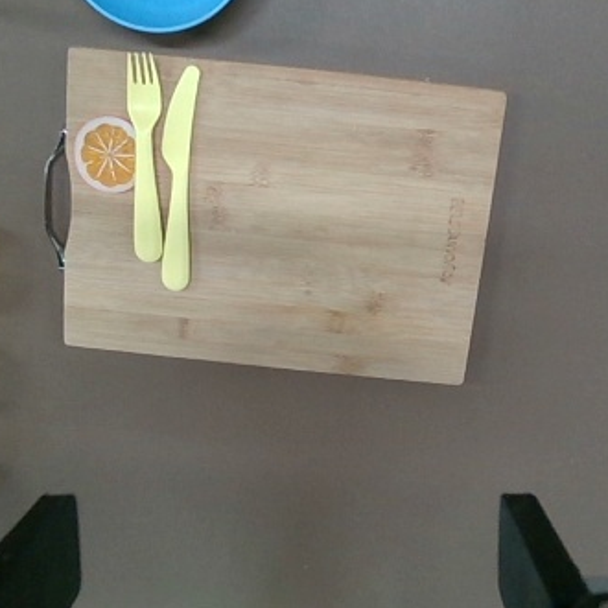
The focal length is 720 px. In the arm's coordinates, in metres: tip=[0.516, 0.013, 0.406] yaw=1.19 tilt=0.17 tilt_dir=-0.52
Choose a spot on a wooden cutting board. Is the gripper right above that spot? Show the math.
Wooden cutting board: at (343, 187)
Going straight down, the gripper lands at: (334, 187)
Offset right in the image: about 0.007 m
Offset up in the image: about 0.001 m
Image right, in the arm's axes = (cos(yaw), sin(yaw)) = (cos(1.19), sin(1.19)) = (0.372, 0.928)
Image up, in the arm's axes = (-sin(yaw), cos(yaw)) = (-0.928, 0.372)
Move = offset right * image right + offset up * image up = 0.007 * (0.372, 0.928) + 0.001 * (-0.928, 0.372) = (0.002, 0.007) m
New position = tip + move = (0.516, 0.013) + (0.002, 0.007) = (0.518, 0.020) m
Distance to move = sqrt(0.002^2 + 0.007^2) = 0.007 m
Lined up (within 0.02 m)? 0.007 < 0.02, so yes
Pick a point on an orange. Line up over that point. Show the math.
Orange: at (105, 163)
Going straight down, the gripper lands at: (334, 187)
Offset right in the image: about -0.171 m
Offset up in the image: about 0.024 m
Image right, in the arm's axes = (cos(yaw), sin(yaw)) = (cos(1.19), sin(1.19)) = (0.372, 0.928)
Image up, in the arm's axes = (-sin(yaw), cos(yaw)) = (-0.928, 0.372)
Move = offset right * image right + offset up * image up = -0.171 * (0.372, 0.928) + 0.024 * (-0.928, 0.372) = (-0.086, -0.150) m
New position = tip + move = (0.516, 0.013) + (-0.086, -0.150) = (0.430, -0.137) m
Distance to move = sqrt((-0.086)^2 + (-0.150)^2) = 0.173 m
Lined up before moving (within 0.02 m)? 0.173 >= 0.02, so no
